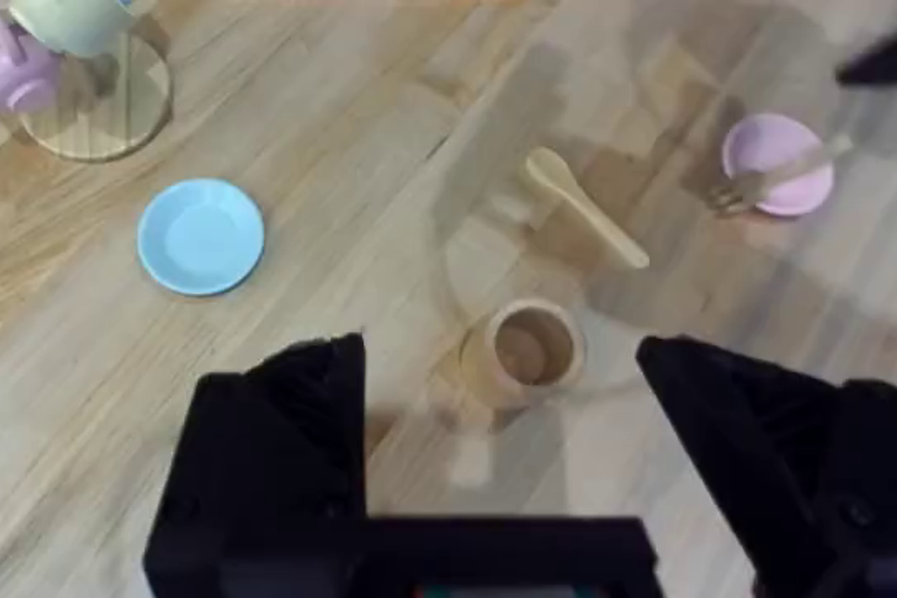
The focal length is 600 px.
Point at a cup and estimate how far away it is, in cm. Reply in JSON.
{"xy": [524, 346], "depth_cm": 38.0}
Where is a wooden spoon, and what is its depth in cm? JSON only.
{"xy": [548, 175], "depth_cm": 42.0}
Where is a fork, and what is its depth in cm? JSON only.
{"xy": [741, 193], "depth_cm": 41.9}
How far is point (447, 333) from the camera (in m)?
0.390
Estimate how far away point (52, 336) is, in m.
0.372
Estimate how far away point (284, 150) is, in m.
0.415
